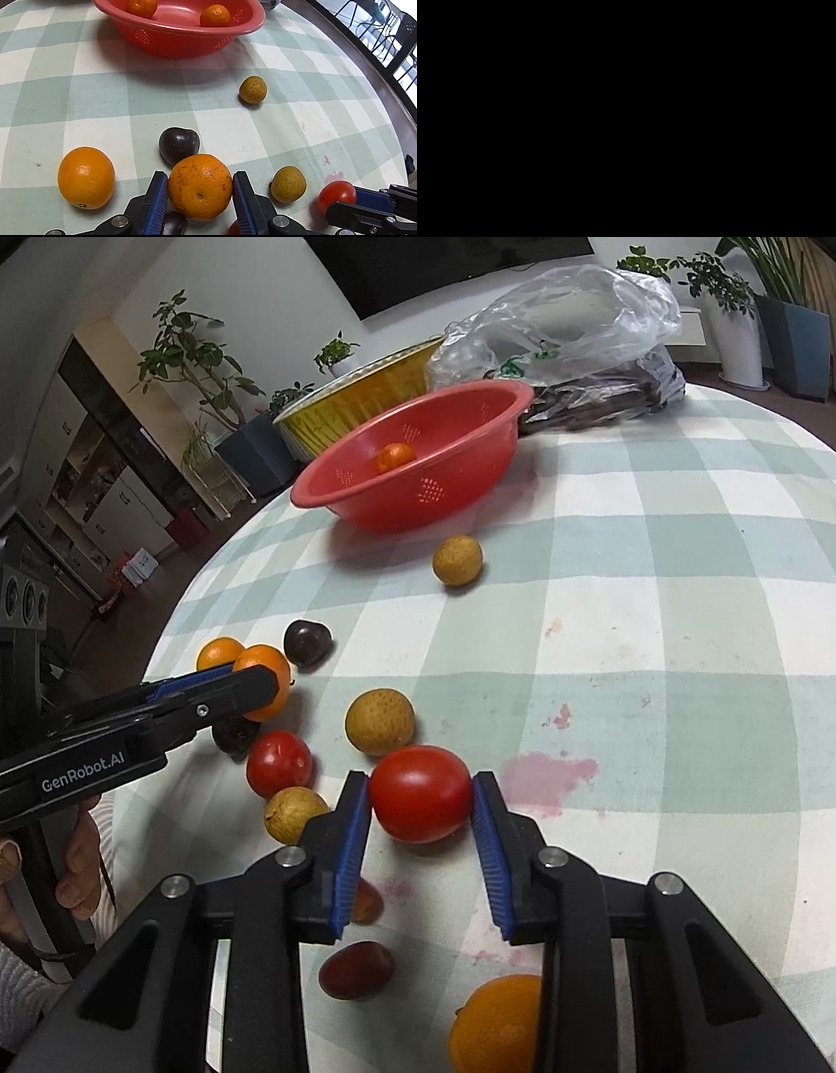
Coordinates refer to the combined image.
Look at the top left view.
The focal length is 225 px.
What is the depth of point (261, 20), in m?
0.213
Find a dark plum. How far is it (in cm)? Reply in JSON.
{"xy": [178, 144], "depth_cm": 14.9}
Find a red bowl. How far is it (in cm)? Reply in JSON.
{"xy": [243, 30], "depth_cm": 18.7}
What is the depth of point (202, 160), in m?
0.122
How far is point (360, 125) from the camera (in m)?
0.249
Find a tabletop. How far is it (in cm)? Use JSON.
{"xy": [24, 77], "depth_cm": 17.0}
